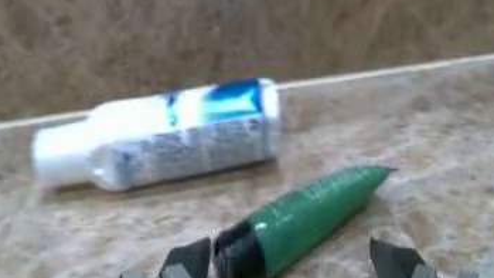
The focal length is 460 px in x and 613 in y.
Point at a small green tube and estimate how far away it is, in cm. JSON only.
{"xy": [282, 231], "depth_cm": 22.2}
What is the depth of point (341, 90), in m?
0.34
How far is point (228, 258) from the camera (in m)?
0.21
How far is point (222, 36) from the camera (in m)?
0.33
